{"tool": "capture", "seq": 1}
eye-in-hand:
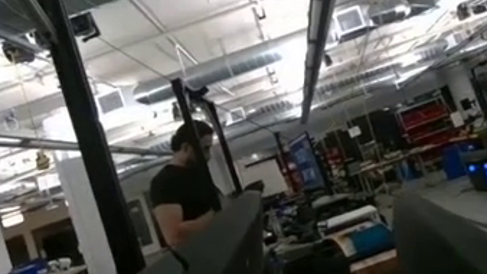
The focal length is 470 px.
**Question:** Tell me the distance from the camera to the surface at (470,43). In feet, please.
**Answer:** 18.4 feet

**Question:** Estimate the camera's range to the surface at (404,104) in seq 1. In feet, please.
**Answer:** 19.4 feet

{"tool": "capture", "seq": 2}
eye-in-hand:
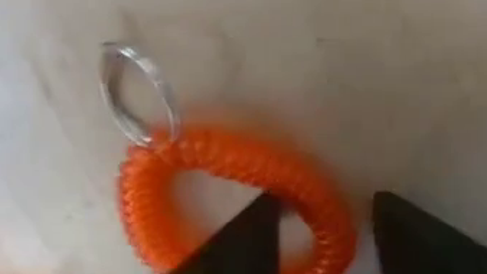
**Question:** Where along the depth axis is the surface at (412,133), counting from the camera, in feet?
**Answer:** 0.3 feet

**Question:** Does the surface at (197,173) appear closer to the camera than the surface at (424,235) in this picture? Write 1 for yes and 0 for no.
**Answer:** 0

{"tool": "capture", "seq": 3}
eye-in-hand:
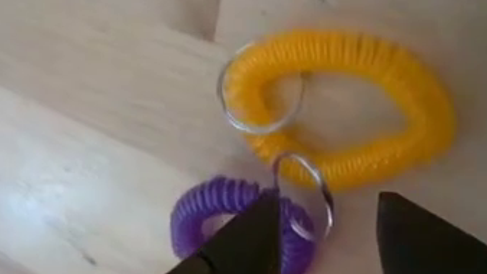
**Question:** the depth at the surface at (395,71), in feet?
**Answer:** 0.4 feet

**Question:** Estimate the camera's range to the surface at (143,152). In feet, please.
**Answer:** 0.5 feet

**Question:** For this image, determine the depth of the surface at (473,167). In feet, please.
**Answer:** 0.4 feet

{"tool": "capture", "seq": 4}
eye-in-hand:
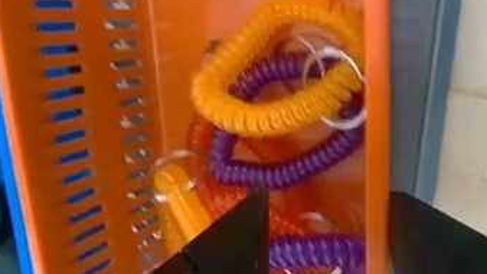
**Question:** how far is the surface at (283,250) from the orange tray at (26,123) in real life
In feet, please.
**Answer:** 0.3 feet

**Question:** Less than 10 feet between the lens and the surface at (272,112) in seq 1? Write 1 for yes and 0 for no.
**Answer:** 0

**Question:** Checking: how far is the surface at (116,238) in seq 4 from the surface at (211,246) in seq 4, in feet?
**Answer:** 0.4 feet

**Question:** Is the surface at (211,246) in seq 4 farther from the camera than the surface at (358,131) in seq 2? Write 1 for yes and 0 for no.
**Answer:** 0

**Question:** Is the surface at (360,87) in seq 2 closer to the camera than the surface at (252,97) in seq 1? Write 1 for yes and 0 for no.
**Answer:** 1

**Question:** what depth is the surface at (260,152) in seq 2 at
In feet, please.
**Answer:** 0.3 feet

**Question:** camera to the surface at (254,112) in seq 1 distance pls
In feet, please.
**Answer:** 19.6 feet

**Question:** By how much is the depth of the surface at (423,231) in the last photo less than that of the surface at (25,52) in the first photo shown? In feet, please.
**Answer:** 12.2 feet

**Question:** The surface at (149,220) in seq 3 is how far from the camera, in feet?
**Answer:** 0.6 feet

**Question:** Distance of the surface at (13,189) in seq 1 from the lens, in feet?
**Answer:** 18.2 feet

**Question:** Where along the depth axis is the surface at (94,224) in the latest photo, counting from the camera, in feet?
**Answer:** 0.6 feet

